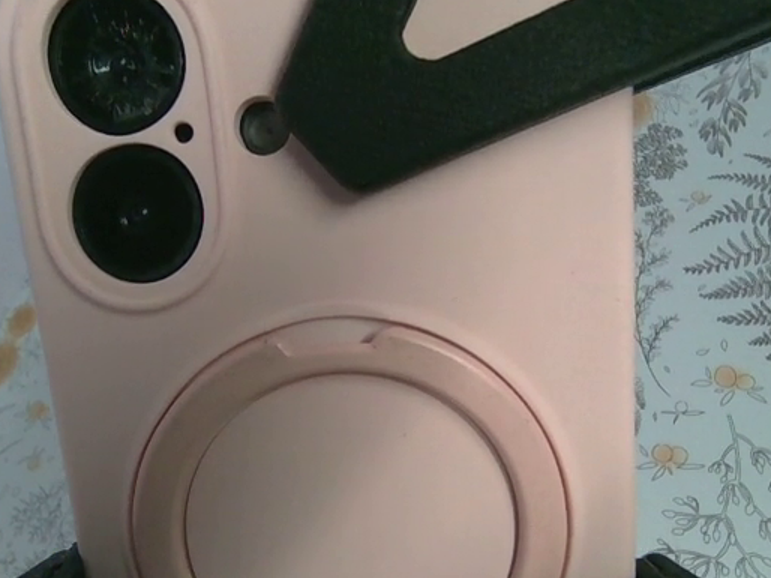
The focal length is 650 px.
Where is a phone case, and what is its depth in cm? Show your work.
Pixel: (342, 412)
Opposite edges: (45, 355), (630, 355)
Apparent size = 630 - 45 = 585 px
Actual size ~ 7.3 cm
Depth = focal length * actual size / apparent size = 650 * 7.3 / 585 = 8.1 cm
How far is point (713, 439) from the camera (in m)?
0.345
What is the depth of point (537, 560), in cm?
8.2
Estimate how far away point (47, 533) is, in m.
0.430
